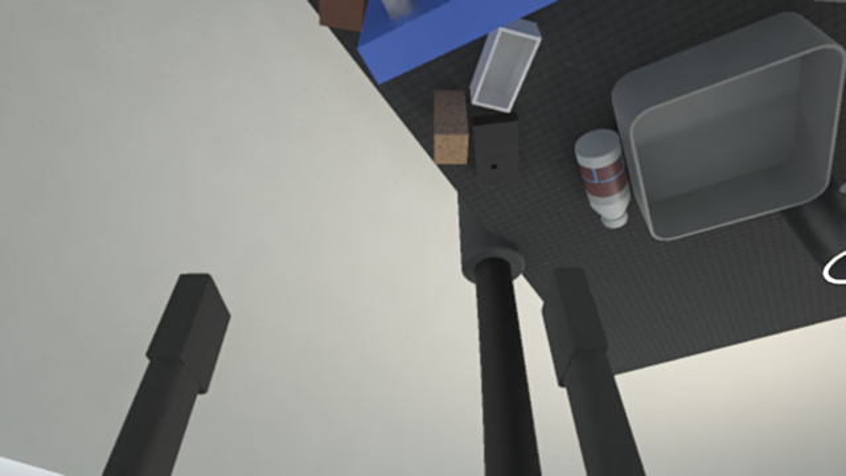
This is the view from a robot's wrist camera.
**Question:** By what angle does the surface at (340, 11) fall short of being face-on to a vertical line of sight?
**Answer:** 0 degrees

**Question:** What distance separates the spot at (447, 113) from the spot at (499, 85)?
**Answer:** 7 centimeters

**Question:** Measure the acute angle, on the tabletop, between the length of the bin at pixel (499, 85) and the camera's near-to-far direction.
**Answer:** 14 degrees

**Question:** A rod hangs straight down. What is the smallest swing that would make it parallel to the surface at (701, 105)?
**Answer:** 90 degrees

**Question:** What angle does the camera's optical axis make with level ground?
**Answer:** 44 degrees

